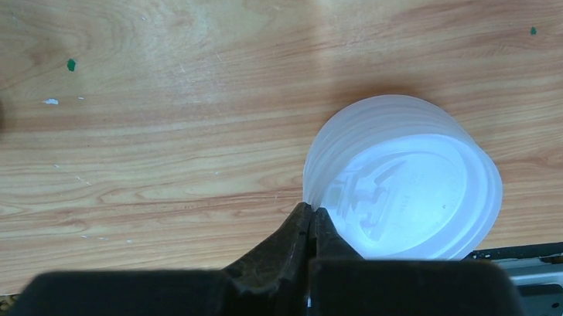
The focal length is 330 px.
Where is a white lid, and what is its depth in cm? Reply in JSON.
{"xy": [401, 178], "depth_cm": 15.0}
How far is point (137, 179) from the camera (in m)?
0.199
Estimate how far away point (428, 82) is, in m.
0.179
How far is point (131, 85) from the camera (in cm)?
17.2
